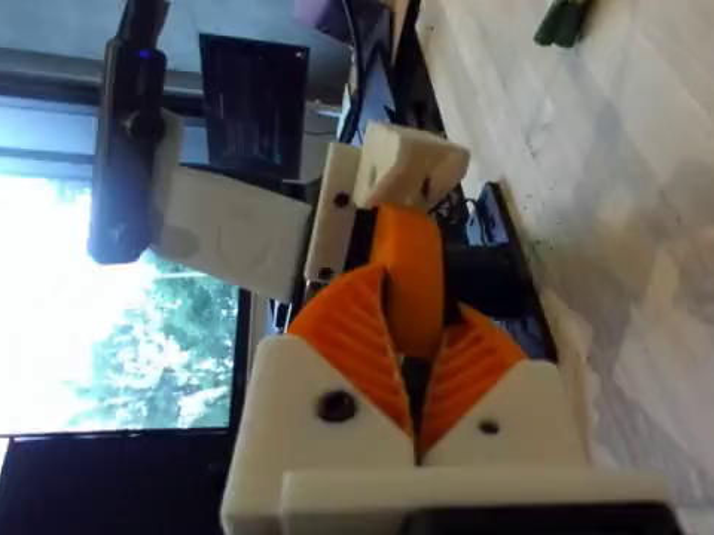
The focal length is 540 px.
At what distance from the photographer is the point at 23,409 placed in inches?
132.87

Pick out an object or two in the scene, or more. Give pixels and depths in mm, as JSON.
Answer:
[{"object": "holder", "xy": [405, 161], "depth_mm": 210}]

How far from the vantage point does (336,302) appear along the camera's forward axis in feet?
0.582

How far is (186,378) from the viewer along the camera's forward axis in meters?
3.560

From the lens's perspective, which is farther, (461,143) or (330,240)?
(461,143)

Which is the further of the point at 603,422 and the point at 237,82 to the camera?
the point at 237,82

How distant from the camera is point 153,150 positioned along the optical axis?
1.041 ft

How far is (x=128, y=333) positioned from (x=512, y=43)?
3.423 m

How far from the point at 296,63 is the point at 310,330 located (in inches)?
69.66

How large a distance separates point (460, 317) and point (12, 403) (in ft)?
12.589

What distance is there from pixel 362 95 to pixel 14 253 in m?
3.033

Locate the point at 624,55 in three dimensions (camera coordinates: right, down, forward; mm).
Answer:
(171, -136, 332)

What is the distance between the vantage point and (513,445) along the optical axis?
0.444ft

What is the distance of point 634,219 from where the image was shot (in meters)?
0.315

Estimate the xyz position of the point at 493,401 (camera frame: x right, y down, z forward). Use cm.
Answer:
(3.8, 3.8, 15.0)

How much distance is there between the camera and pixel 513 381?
0.512ft

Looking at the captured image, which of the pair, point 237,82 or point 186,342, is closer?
point 237,82

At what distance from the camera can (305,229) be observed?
1.013 feet
